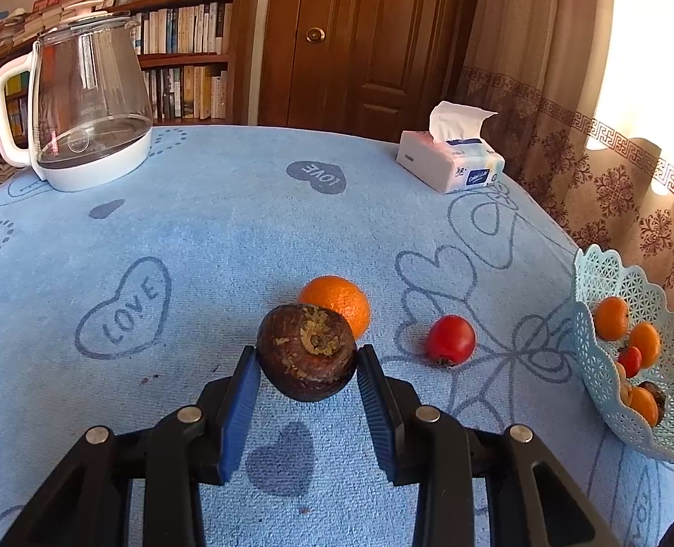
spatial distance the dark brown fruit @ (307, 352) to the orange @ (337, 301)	1.9in
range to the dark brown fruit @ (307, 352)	4.4in
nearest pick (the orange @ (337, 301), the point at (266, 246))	the orange @ (337, 301)
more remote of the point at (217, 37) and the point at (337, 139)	the point at (217, 37)
